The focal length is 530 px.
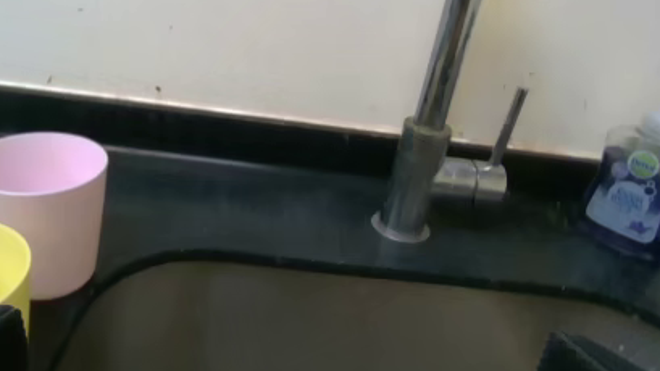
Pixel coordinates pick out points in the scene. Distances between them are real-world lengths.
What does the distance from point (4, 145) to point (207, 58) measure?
0.674ft

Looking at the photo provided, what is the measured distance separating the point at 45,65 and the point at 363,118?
0.977 feet

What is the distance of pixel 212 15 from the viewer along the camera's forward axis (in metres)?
0.45

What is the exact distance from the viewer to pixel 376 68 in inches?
19.08

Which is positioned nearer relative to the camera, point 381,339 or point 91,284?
point 91,284

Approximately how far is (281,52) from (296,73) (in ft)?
0.08

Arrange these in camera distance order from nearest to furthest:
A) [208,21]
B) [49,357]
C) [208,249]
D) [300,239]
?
[49,357] → [208,249] → [300,239] → [208,21]

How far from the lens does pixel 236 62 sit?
0.47 meters

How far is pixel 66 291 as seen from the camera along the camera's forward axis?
319 mm

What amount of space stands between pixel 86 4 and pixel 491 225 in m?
0.41

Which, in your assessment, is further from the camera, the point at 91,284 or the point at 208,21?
the point at 208,21

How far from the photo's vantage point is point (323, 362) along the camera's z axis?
0.44m

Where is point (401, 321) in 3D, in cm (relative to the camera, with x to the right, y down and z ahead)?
(5.5, 10.7, 42.8)

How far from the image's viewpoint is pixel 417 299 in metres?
0.42

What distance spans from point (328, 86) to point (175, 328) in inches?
9.81

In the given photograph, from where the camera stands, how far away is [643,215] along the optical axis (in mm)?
475

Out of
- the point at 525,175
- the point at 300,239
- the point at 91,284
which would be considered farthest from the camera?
the point at 525,175

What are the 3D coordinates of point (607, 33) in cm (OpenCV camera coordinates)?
(25.3, -14.1, 50.2)

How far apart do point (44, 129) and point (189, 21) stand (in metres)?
0.17

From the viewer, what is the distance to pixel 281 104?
49.2 cm

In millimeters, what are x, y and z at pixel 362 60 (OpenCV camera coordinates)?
(28, -114, 480)

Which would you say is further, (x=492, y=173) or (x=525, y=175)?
(x=525, y=175)

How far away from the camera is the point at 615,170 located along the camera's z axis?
1.578 ft
